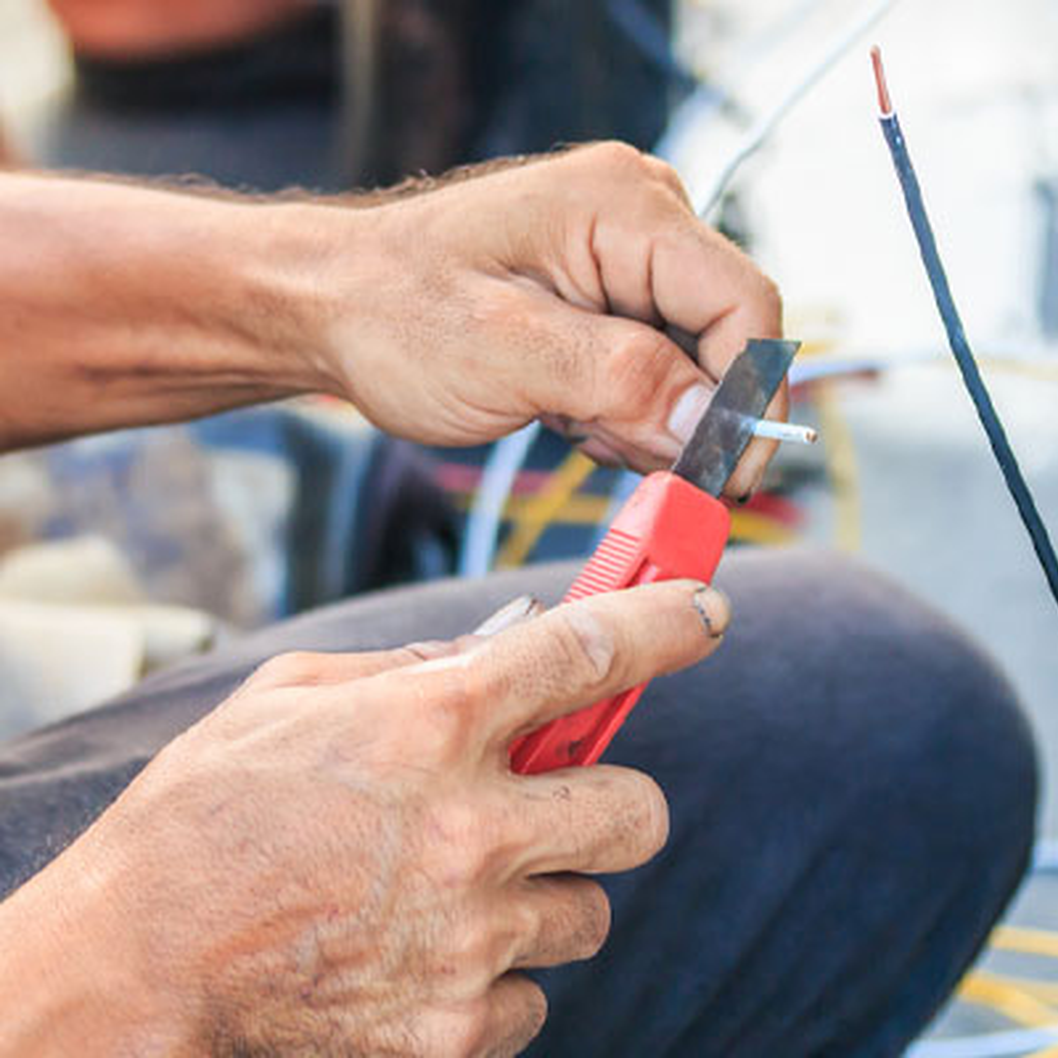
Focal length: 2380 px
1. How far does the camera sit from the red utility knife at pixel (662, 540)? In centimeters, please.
about 67.0 cm
